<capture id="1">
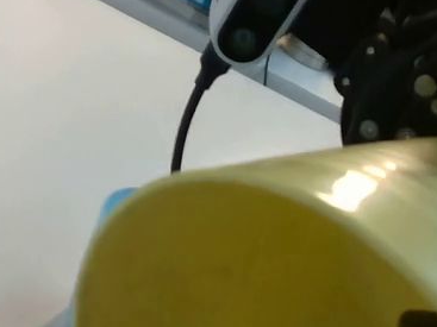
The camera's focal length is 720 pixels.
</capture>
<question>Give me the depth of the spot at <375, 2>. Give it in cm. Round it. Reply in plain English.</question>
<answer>It's roughly 23 cm from the lens.</answer>
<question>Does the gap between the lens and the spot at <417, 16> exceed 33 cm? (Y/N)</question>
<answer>N</answer>
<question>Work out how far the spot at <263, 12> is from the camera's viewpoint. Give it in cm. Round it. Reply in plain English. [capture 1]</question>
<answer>The camera is 23 cm from the spot at <263, 12>.</answer>
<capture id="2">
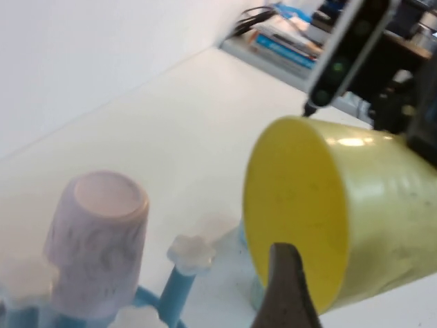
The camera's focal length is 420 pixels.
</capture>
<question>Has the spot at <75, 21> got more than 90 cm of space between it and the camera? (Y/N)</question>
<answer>N</answer>
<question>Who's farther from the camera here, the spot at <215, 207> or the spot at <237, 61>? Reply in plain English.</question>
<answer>Farther: the spot at <237, 61></answer>
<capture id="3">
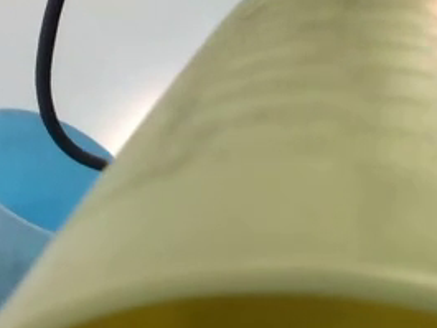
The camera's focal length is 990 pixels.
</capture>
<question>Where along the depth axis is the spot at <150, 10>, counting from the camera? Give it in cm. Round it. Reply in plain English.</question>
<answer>About 84 cm from the camera.</answer>
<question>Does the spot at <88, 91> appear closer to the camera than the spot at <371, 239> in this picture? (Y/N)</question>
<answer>N</answer>
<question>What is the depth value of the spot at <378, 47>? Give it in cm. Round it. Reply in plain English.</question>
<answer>About 11 cm.</answer>
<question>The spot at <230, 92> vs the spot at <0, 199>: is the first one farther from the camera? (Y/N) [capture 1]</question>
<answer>Y</answer>
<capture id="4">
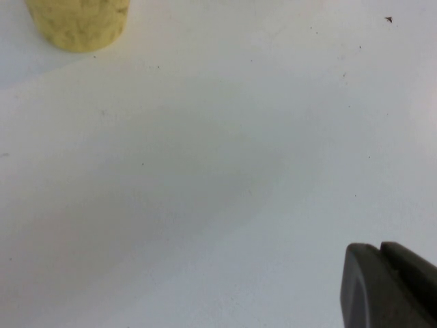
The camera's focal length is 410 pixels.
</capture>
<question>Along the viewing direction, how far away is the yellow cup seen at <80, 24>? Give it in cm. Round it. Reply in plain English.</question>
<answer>Depth: 25 cm.</answer>
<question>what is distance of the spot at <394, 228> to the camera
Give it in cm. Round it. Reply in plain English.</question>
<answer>Maybe 26 cm.</answer>
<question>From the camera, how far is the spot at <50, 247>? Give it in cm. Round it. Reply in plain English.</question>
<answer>The depth is 23 cm.</answer>
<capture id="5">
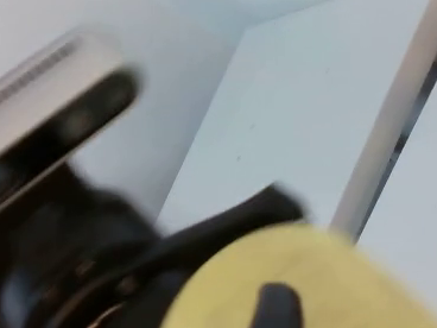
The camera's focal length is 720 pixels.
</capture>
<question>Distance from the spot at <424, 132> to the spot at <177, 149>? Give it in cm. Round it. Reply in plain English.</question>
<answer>73 cm or so.</answer>
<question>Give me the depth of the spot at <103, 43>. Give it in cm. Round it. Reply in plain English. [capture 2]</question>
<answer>The camera is 57 cm from the spot at <103, 43>.</answer>
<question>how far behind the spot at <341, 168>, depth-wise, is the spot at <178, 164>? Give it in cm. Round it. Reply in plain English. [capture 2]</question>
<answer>About 46 cm.</answer>
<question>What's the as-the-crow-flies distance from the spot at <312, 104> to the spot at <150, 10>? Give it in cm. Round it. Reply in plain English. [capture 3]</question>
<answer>It comes to 76 cm.</answer>
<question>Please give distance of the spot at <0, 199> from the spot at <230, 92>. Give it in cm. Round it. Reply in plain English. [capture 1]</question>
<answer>Somewhere around 46 cm.</answer>
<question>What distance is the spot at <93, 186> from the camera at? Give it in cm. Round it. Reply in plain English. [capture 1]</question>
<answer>Roughly 60 cm.</answer>
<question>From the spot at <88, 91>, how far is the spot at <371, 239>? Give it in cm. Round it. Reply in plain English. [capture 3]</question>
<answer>The distance is about 61 cm.</answer>
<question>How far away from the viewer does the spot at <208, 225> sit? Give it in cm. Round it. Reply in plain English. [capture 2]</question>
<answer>Estimated at 53 cm.</answer>
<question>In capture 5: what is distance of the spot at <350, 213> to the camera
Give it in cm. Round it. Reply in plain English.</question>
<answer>Around 74 cm.</answer>
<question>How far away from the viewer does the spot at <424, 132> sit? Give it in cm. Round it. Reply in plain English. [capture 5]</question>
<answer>It's about 65 cm away.</answer>
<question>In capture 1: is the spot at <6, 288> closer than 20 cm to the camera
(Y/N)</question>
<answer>N</answer>
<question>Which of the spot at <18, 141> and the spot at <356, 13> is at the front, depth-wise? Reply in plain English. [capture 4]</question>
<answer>I'd say the spot at <18, 141>.</answer>
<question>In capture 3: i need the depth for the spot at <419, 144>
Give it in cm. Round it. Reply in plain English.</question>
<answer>The depth is 9 cm.</answer>
